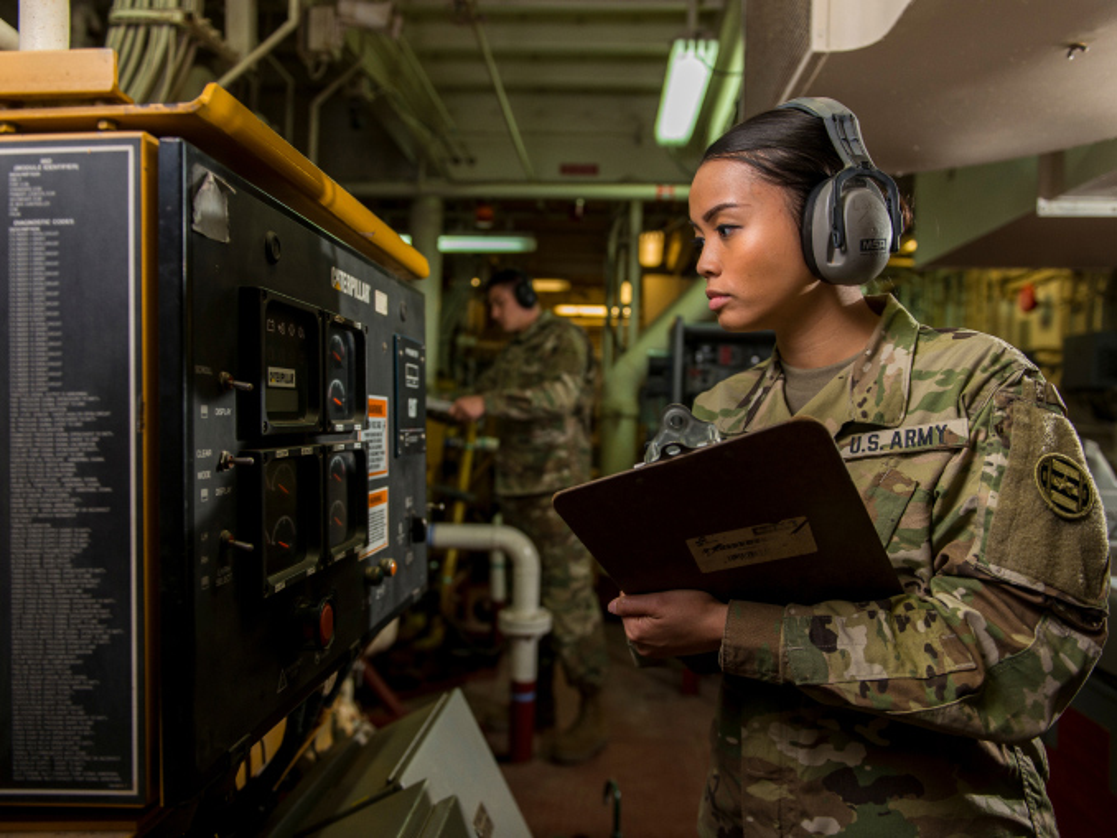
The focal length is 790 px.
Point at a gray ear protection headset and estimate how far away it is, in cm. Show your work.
Pixel: (849, 204)
Endpoints: (832, 99), (857, 283)
Apparent size = √((857 − 832)² + (283 − 99)²) = 186 px
True size ≈ 18.6 cm
Depth = focal length × true size / apparent size = 790 × 18.6 / 186 = 79.0 cm
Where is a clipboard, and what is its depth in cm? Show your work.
Pixel: (738, 521)
Endpoints: (557, 511), (873, 527)
Apparent size = √((873 − 557)² + (527 − 511)²) = 316 px
True size ≈ 27.5 cm
Depth = focal length × true size / apparent size = 790 × 27.5 / 316 = 68.8 cm
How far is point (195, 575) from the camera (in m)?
0.638
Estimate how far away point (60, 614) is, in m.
0.633
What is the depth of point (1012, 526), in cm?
67.9
